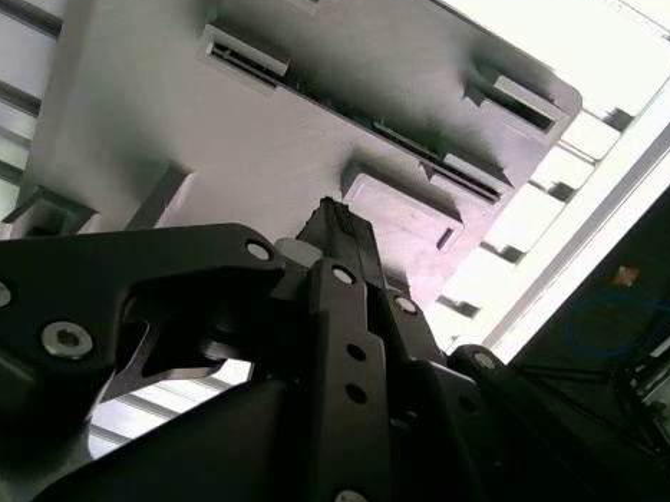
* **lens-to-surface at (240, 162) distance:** 27 centimeters
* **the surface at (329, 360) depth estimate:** 9 centimeters
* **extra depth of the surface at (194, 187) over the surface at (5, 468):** 21 centimeters
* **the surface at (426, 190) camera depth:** 27 centimeters
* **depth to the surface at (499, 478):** 8 centimeters
